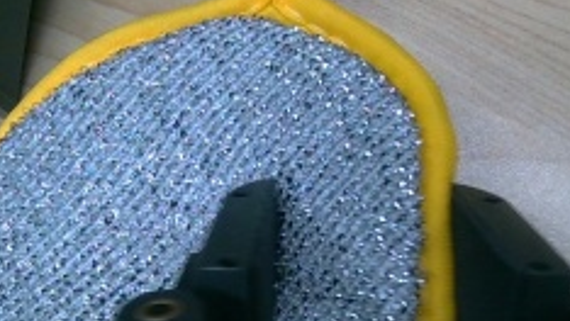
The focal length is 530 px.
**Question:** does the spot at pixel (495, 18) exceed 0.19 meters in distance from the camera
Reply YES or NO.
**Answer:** NO

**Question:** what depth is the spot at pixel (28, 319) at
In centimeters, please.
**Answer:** Roughly 9.2 centimeters

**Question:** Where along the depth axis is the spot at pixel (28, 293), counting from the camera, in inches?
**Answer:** Roughly 3.7 inches

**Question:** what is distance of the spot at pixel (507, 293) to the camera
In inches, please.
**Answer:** Roughly 2.7 inches

